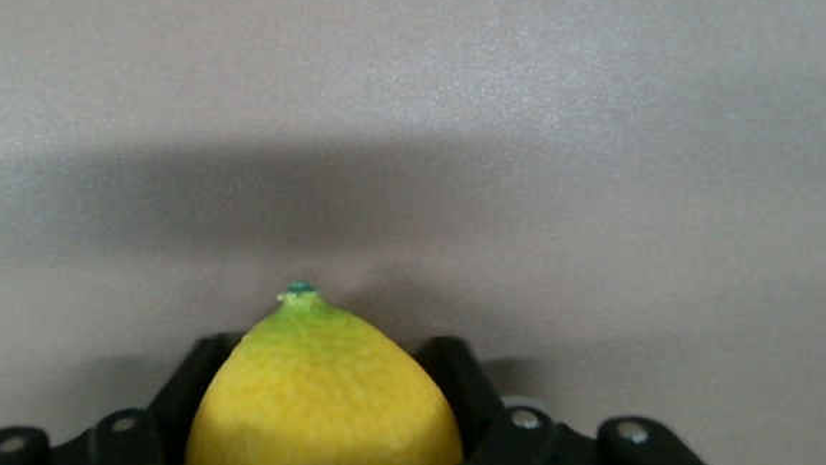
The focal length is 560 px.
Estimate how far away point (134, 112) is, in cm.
14.3
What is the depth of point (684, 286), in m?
0.140
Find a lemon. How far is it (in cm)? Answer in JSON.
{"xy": [317, 408], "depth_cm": 10.9}
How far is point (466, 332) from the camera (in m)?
0.145
